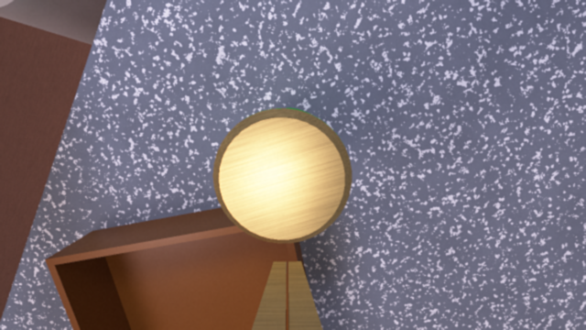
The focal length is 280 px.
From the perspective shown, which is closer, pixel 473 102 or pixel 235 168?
pixel 235 168

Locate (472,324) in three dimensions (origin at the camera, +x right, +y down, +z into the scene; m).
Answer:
(0.181, 0.160, 0.282)

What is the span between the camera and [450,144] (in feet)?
0.808

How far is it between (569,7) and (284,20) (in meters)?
0.228

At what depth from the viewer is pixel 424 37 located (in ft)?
0.751

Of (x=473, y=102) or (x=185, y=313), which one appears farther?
(x=185, y=313)

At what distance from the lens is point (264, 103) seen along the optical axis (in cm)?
24.1

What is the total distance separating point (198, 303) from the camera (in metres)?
0.278

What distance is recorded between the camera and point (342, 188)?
12.9 cm

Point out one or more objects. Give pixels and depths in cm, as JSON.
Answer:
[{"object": "can", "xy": [282, 175], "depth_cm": 12.8}]

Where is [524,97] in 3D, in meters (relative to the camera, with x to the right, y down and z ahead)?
(0.196, -0.057, 0.238)

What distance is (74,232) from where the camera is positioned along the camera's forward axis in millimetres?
268

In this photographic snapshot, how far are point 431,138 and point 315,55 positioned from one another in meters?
0.124

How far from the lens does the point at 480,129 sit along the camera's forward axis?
9.58 inches

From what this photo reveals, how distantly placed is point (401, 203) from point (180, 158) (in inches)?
8.08

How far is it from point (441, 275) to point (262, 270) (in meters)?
0.174

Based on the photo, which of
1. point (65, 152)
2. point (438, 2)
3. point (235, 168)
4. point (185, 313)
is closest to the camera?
point (235, 168)

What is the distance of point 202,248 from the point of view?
266mm
